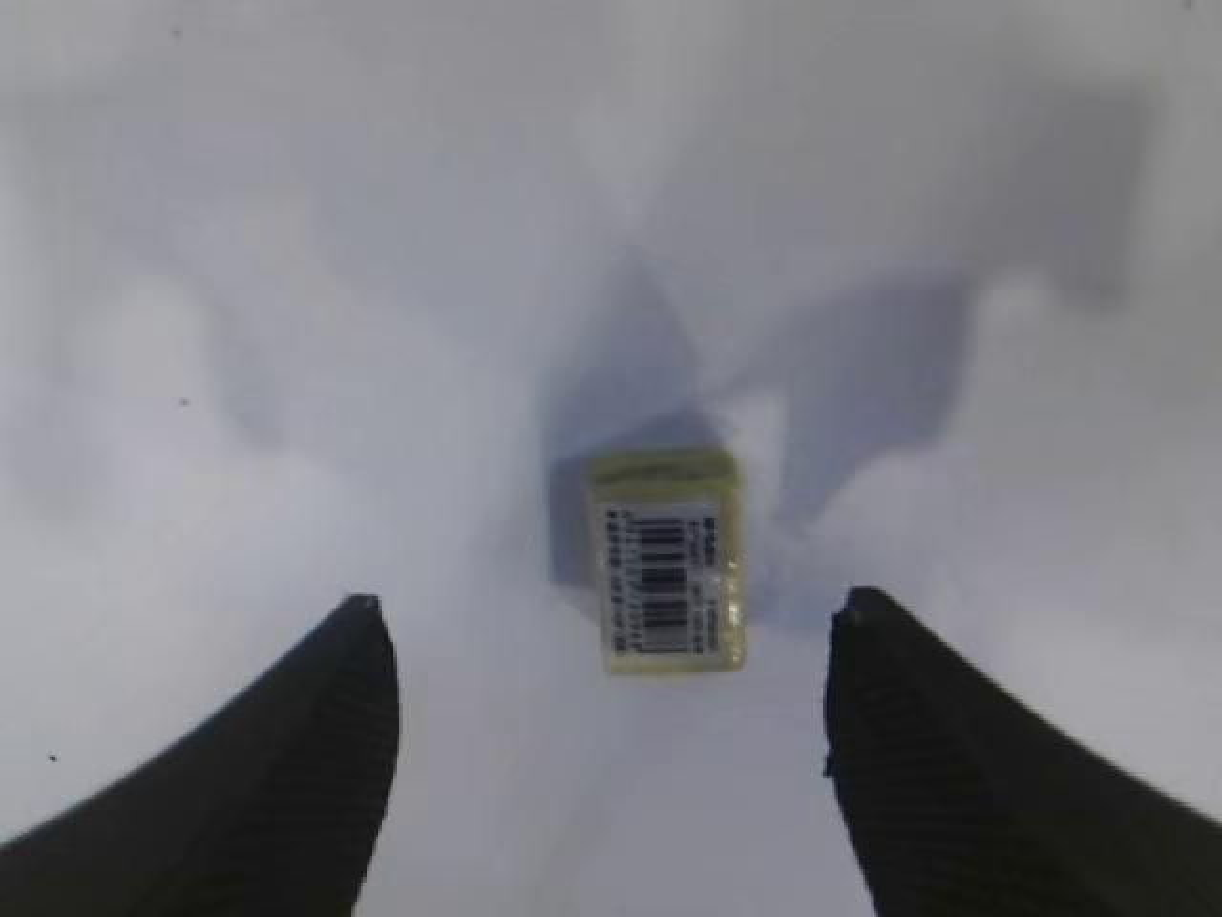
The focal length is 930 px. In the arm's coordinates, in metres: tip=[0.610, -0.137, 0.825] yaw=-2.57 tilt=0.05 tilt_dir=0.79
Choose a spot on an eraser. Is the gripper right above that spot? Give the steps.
Eraser: at (665, 558)
Where the gripper would land: (609, 549)
Offset right in the image: about 0.008 m
Offset up in the image: about -0.002 m
Image right, in the arm's axes = (cos(yaw), sin(yaw)) = (cos(-2.57), sin(-2.57)) = (-0.841, -0.541)
Image up, in the arm's axes = (-sin(yaw), cos(yaw)) = (0.541, -0.841)
Move = offset right * image right + offset up * image up = 0.008 * (-0.841, -0.541) + (-0.002) * (0.541, -0.841) = (-0.008, -0.003) m
Goal = tip + move = (0.610, -0.137) + (-0.008, -0.003) = (0.602, -0.140) m
Distance to move = sqrt((-0.008)^2 + (-0.003)^2) = 0.009 m
Lined up (within 0.02 m)? 0.009 < 0.02, so yes
